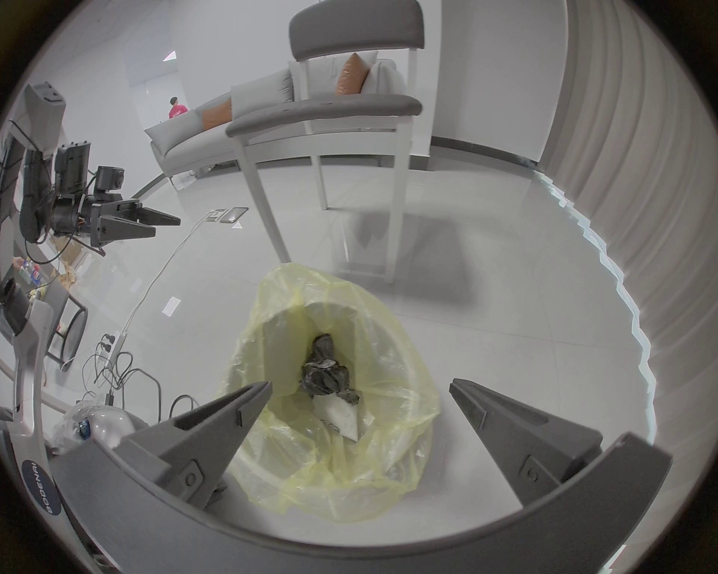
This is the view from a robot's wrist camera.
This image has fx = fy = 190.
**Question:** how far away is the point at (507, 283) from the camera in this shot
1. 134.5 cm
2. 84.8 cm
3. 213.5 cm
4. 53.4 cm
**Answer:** 4. 53.4 cm

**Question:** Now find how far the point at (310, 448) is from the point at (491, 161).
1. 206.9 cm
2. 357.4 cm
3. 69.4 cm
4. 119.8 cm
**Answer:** 1. 206.9 cm

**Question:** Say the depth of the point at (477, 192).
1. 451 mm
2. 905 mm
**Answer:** 2. 905 mm

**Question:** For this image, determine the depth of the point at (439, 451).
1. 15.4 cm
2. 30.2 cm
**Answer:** 2. 30.2 cm

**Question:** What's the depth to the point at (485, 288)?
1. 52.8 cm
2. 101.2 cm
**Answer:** 1. 52.8 cm

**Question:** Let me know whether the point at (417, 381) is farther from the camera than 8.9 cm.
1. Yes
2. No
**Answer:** 1. Yes

